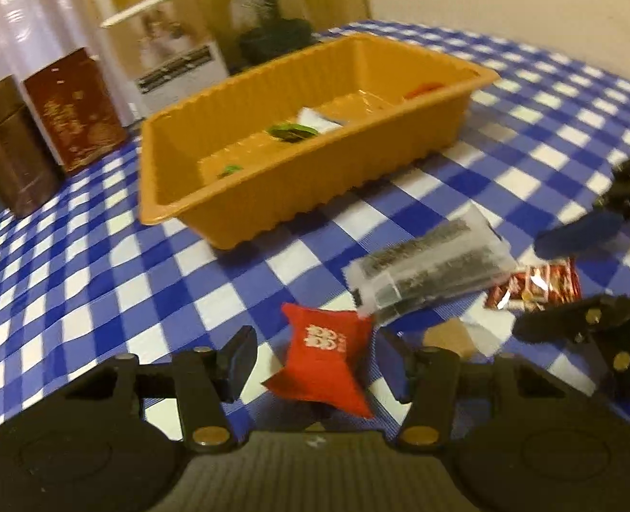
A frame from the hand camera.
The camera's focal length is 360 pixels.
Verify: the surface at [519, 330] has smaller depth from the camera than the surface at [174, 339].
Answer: yes
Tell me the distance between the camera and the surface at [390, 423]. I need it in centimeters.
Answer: 14.6 centimeters
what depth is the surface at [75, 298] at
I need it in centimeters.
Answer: 24.8 centimeters
